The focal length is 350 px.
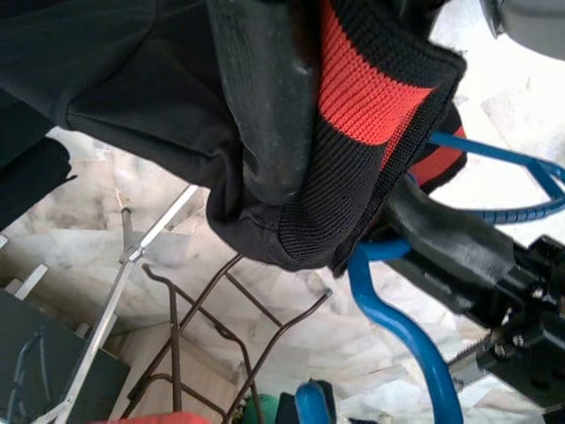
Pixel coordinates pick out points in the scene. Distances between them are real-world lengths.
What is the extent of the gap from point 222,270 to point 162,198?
0.971ft

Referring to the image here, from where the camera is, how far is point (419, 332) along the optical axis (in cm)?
14.5

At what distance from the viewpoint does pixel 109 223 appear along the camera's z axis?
1.22 m

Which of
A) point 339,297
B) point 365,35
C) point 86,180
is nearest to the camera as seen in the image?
point 365,35

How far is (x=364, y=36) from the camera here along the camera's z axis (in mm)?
78

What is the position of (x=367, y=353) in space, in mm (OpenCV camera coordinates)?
(380, 606, 1570)

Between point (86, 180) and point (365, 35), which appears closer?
point (365, 35)

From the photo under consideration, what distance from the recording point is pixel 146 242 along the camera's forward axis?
3.049 feet

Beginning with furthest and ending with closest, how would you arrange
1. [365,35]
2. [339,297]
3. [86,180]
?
[339,297] > [86,180] > [365,35]

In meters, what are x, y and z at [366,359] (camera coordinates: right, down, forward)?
(0.384, 0.642, 1.600)

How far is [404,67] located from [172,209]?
0.92 m

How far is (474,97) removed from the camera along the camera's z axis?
2.884ft

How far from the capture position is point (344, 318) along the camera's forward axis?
1.41 meters

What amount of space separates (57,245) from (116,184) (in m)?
0.47

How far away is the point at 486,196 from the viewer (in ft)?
3.43

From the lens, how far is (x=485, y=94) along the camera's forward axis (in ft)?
2.87

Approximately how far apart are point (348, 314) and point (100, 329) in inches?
35.21

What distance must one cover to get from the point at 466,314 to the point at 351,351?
1.48m

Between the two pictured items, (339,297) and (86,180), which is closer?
(86,180)

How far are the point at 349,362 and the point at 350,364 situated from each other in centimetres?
1.3

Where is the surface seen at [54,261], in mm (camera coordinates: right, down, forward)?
(-923, 179, 1423)

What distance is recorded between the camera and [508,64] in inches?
32.61
